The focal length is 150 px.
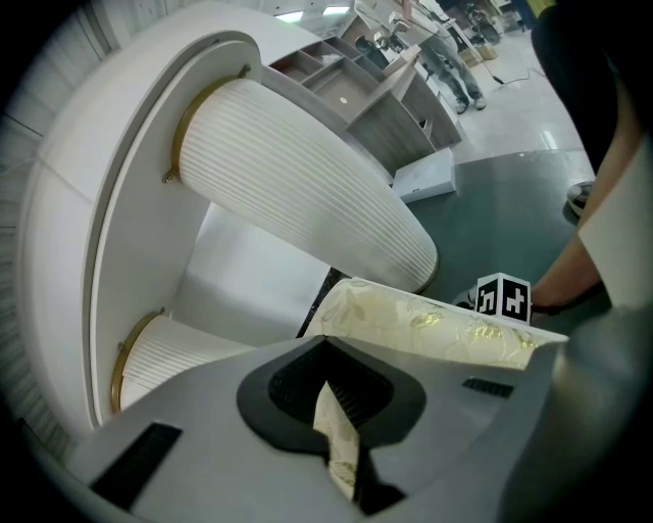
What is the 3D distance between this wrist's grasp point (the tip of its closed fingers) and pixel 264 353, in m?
0.05

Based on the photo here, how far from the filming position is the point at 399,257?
1.232ft

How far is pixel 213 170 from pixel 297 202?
15.9cm

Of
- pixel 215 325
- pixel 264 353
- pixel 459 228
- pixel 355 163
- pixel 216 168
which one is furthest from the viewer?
pixel 215 325

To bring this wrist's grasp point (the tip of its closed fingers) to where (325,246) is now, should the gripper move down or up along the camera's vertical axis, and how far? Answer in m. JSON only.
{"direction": "up", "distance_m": 0.085}

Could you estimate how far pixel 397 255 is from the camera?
1.217 ft

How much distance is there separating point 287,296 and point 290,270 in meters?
0.14

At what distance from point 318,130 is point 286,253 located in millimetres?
583

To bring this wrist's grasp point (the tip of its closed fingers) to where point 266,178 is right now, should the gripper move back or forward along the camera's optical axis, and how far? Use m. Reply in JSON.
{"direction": "forward", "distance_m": 0.121}

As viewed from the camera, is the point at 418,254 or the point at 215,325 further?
the point at 215,325

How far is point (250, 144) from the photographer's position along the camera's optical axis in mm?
195

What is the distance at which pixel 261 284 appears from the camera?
717mm

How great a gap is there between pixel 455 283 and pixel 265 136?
23.29 inches

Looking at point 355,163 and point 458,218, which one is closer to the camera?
point 355,163

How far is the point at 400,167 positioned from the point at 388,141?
19.5 cm

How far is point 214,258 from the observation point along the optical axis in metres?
0.61

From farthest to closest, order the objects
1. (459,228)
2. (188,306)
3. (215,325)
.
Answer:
(215,325), (188,306), (459,228)

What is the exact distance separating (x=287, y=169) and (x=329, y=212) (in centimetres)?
10.8

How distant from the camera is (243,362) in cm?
6.6

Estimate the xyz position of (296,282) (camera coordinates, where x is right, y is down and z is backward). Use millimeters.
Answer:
(-152, 113, -789)

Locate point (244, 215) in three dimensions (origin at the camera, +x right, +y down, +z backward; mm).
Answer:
(-168, -95, -290)

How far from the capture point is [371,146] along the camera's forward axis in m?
0.78

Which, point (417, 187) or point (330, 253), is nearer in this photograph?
point (330, 253)

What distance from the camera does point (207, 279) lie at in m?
0.60

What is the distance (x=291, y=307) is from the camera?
79.5 centimetres

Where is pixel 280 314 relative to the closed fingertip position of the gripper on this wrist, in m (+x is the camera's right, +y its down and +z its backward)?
(-0.249, 0.229, -0.664)

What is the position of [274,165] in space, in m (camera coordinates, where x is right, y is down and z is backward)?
(-0.083, -0.155, -0.222)
